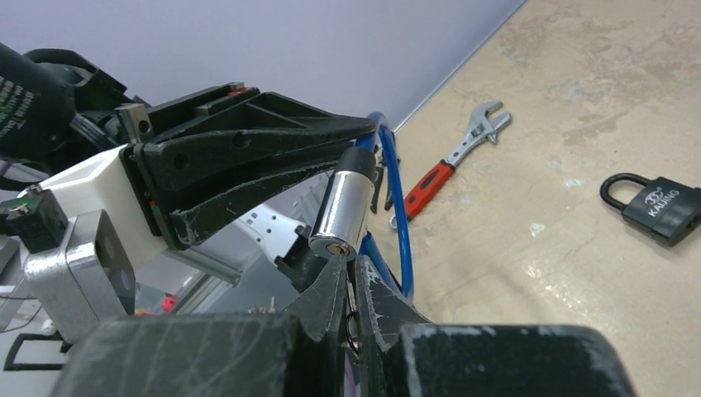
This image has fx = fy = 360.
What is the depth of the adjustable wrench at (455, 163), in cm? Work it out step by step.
Physical size ≈ 22.6 cm
Edge pixels: (413, 218), (502, 104)
Size in pixels = √((502 - 413)² + (218 - 104)²) = 145 px
Depth = focal length × physical size / size in pixels = 360 × 22.6 / 145 = 56.1 cm
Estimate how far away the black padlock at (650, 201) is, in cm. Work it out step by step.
Physical size ≈ 5.5 cm
Edge pixels: (642, 231), (658, 178)
Size in pixels = √((658 - 642)² + (231 - 178)²) = 55 px
Depth = focal length × physical size / size in pixels = 360 × 5.5 / 55 = 36.0 cm
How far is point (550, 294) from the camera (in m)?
0.38
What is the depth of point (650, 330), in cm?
31.7
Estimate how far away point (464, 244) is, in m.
0.48
